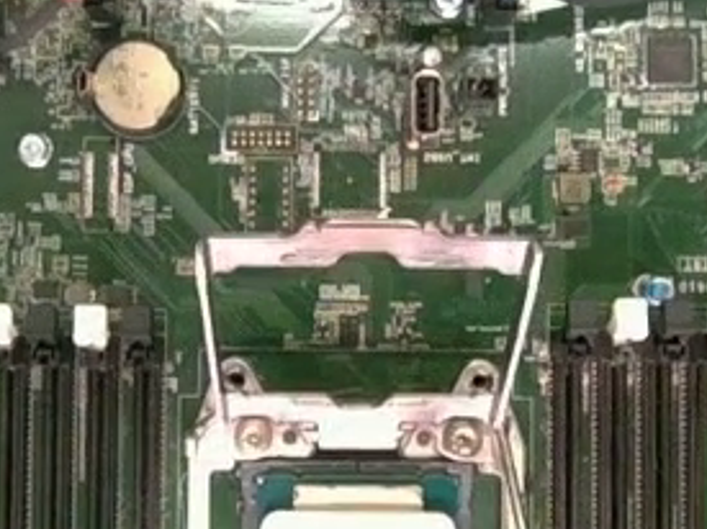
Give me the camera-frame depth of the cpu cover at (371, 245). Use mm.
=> roughly 226mm
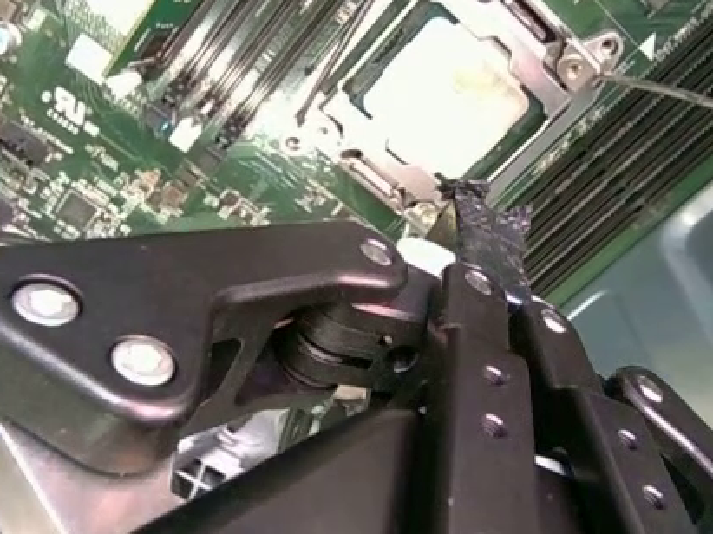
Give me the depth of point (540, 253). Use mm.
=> roughly 252mm
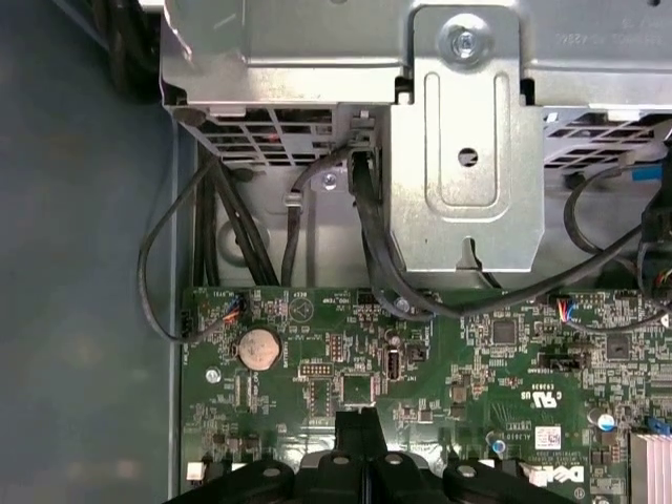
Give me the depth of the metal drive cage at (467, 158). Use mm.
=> roughly 132mm
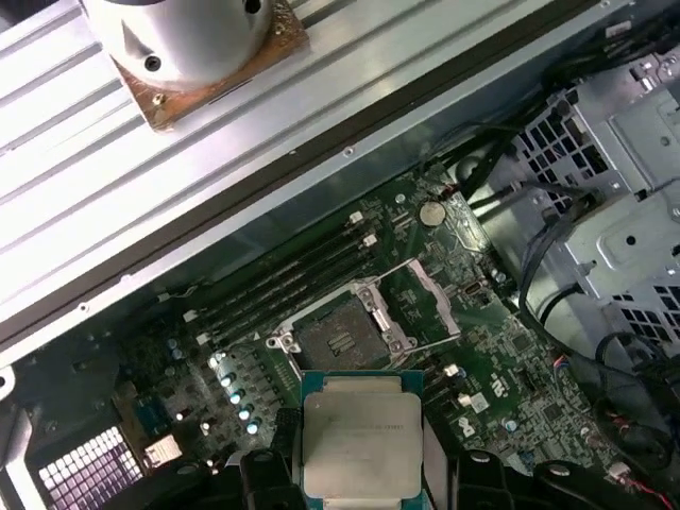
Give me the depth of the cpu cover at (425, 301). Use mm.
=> roughly 333mm
